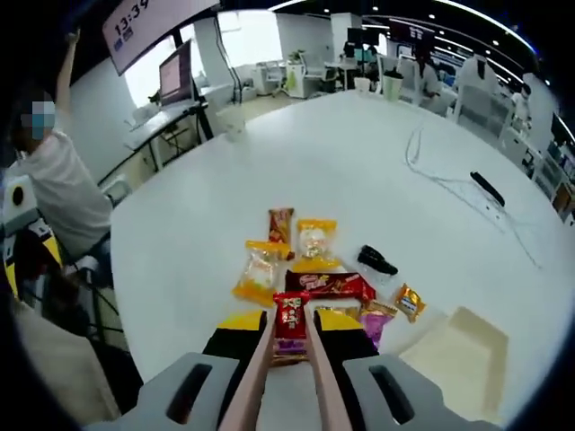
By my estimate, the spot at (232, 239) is 25.1 cm from the camera.
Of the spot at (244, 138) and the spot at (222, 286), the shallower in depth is the spot at (222, 286).
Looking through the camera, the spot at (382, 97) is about 67.9 cm away.
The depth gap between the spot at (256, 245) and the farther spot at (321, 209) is 5.3 cm.
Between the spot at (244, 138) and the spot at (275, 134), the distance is 8.2 cm.
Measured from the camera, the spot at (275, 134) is 44.9 cm away.
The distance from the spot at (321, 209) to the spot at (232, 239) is 13.1 cm.
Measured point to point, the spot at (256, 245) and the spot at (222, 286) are 6.6 cm apart.
